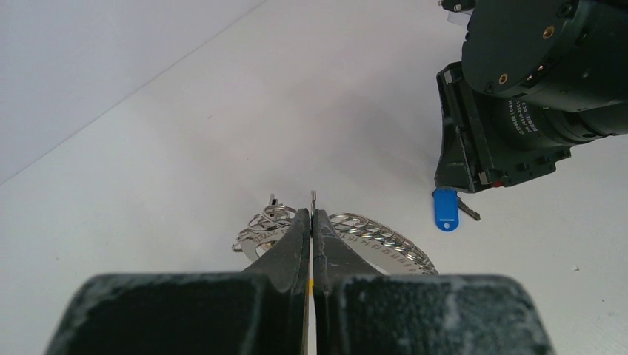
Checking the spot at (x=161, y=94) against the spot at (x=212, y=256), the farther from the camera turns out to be the spot at (x=161, y=94).
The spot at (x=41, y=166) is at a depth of 51.1 cm.
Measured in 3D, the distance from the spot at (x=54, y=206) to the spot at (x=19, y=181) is 10.8 cm.
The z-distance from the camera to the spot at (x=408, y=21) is 49.4 cm.
